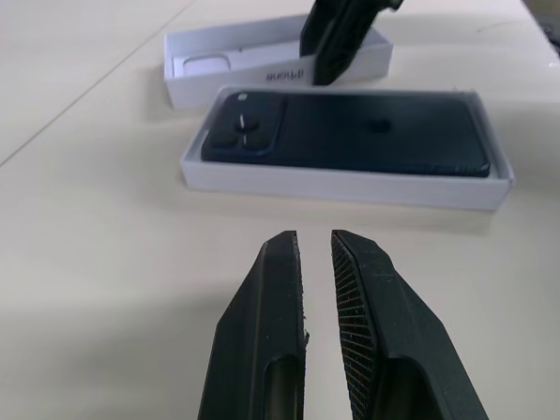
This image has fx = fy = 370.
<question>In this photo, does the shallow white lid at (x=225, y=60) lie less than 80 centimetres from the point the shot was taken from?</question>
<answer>Yep.</answer>
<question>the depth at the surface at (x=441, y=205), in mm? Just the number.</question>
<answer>200</answer>
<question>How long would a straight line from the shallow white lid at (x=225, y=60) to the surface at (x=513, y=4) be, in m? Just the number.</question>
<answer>0.330</answer>
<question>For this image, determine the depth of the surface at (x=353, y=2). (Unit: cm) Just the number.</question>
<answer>23.6</answer>
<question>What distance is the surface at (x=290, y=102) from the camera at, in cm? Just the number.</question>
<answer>23.5</answer>
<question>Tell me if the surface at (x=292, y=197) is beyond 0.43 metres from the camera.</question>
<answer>Nope.</answer>
